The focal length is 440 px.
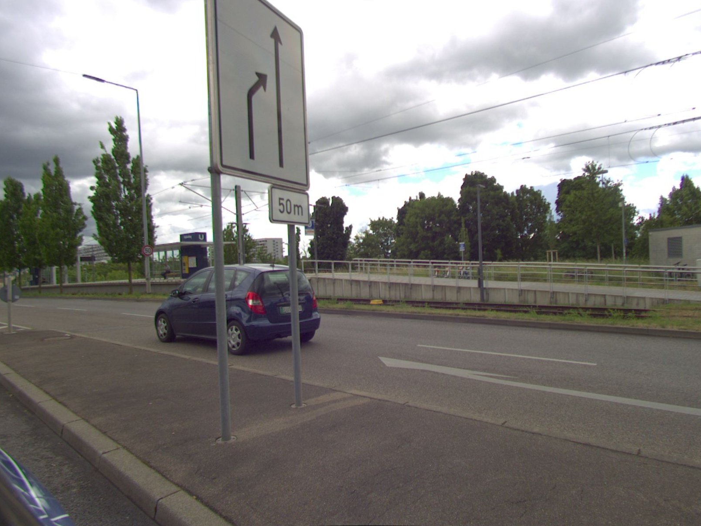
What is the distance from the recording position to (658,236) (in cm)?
2899

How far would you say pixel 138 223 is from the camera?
26311 millimetres

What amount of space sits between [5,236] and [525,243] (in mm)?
48506

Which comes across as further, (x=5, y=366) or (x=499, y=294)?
(x=499, y=294)

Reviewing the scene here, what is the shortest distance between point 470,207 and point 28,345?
130 feet

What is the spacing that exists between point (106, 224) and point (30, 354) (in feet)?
66.3

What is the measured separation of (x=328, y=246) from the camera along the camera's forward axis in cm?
5715

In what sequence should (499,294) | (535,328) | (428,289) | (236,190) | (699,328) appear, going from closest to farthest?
(699,328), (535,328), (499,294), (428,289), (236,190)

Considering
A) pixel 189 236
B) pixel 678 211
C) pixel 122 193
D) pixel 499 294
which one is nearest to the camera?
pixel 499 294

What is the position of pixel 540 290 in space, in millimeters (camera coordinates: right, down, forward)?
(7222, 1035, 16264)

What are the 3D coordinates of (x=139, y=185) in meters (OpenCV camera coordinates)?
(-12.61, -4.52, 26.86)

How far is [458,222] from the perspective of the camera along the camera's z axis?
43117 mm

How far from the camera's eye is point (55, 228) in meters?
32.7

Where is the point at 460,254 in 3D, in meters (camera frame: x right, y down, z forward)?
(9.85, -0.71, 38.44)

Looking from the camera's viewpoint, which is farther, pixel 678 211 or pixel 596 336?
pixel 678 211

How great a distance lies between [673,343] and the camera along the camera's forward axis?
7.47m

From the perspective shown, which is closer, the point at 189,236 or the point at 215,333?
the point at 215,333

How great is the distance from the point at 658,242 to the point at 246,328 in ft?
103

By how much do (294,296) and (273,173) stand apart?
10.3 ft

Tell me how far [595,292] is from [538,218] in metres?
30.9

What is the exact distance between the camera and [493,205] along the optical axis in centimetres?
4328

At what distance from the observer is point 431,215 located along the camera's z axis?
42957 millimetres

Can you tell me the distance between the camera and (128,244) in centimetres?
2595
